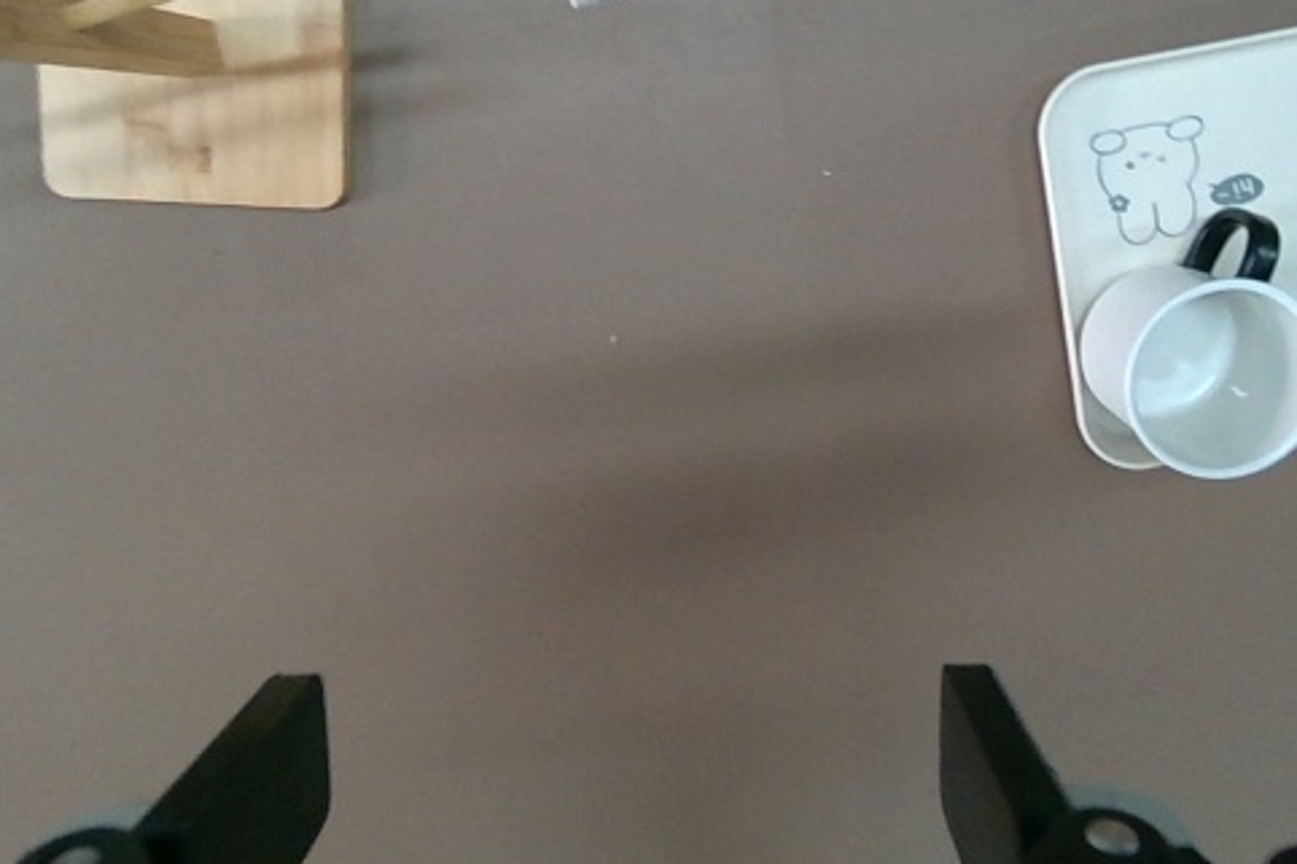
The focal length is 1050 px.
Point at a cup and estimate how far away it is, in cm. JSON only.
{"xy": [1209, 362], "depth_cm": 56.6}
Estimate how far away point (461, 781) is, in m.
0.610
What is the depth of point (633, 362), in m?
0.570
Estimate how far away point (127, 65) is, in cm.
47.4
